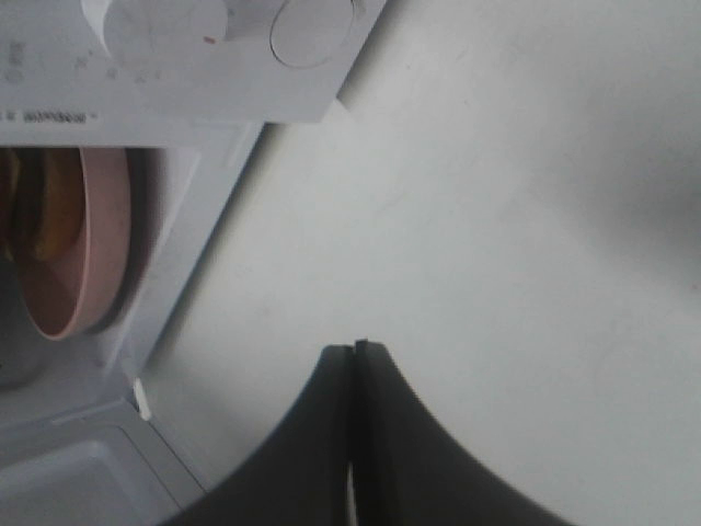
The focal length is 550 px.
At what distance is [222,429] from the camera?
0.39 m

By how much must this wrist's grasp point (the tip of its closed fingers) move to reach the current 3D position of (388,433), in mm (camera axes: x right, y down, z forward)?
(5, -3, -39)

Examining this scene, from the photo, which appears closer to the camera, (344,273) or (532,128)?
(532,128)

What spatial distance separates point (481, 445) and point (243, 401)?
0.19m

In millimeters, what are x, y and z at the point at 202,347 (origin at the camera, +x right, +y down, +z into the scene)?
(-107, 77, 397)

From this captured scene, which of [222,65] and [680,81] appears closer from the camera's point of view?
[680,81]

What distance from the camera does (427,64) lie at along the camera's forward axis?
0.22 meters

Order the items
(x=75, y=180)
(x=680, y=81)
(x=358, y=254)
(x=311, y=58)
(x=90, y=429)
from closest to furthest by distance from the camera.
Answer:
(x=680, y=81) → (x=311, y=58) → (x=358, y=254) → (x=75, y=180) → (x=90, y=429)

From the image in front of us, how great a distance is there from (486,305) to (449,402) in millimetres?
49

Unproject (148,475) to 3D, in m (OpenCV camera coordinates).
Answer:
(-0.145, 0.167, 0.395)

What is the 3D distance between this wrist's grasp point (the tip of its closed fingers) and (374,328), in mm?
144

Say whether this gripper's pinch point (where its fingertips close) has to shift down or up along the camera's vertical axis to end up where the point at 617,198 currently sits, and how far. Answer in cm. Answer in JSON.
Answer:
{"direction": "up", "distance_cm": 4.5}

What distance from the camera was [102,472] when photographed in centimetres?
39.1

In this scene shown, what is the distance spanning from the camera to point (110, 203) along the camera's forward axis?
0.30 m

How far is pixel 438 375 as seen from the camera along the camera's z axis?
23.7cm

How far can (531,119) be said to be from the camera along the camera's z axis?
19.4 centimetres

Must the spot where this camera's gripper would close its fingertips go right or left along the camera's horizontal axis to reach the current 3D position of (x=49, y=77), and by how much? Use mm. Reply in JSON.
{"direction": "left", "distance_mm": 91}

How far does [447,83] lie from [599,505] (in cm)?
16.3

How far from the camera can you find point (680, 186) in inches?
6.38

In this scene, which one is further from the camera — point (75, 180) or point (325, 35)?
point (75, 180)

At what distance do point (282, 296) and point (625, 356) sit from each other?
189 millimetres

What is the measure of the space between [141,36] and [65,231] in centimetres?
26.3

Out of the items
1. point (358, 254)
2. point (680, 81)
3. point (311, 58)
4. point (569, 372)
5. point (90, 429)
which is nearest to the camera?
point (680, 81)

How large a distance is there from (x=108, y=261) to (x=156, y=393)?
0.19m

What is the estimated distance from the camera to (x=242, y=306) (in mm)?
350

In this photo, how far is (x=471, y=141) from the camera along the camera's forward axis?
21.3cm

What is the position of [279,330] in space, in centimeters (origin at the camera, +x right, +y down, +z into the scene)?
(-4.2, 5.2, 32.2)
